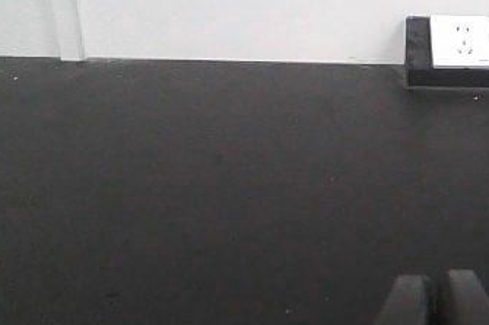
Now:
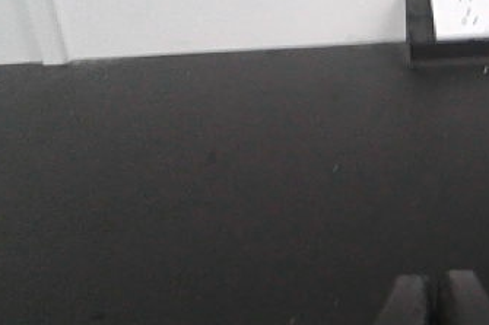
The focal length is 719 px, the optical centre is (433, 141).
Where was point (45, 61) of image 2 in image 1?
[63, 57]
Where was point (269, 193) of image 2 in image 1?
[271, 196]
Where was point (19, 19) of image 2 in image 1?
[41, 16]
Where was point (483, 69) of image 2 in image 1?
[474, 97]
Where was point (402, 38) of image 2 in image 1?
[400, 62]
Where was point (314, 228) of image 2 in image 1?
[311, 231]
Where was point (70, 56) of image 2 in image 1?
[87, 54]
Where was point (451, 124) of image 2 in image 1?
[442, 146]
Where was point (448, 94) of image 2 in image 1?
[441, 118]
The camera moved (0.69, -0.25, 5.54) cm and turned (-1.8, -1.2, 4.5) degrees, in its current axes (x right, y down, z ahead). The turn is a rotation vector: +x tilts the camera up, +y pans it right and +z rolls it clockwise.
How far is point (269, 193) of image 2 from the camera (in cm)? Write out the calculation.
Same point in image 1: (271, 196)
Lens distortion: small
Corrected for the turn = (271, 196) rotated by (1.8, 1.2, -4.5) degrees = (291, 185)
Disparity in x = 291 - 269 = 22 px
Pixels from centre = 291 - 433 = -142 px
Depth = (focal length * move right - pixels from centre * move ahead) / disparity = (719 * 0.69 - (-142) * 5.54) / 22 = (496.11 - (-786.68)) / 22 = 1282.79 / 22 = 58.3 cm
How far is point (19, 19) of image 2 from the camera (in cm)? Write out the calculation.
Same point in image 1: (41, 16)
Lens distortion: small
Corrected for the turn = (41, 16) rotated by (1.8, 1.2, -4.5) degrees = (49, 25)
Disparity in x = 49 - 19 = 30 px
Pixels from centre = 49 - 433 = -384 px
Depth = (focal length * move right - pixels from centre * move ahead) / disparity = (719 * 0.69 - (-384) * 5.54) / 30 = (496.11 - (-2127.36)) / 30 = 2623.47 / 30 = 87.4 cm
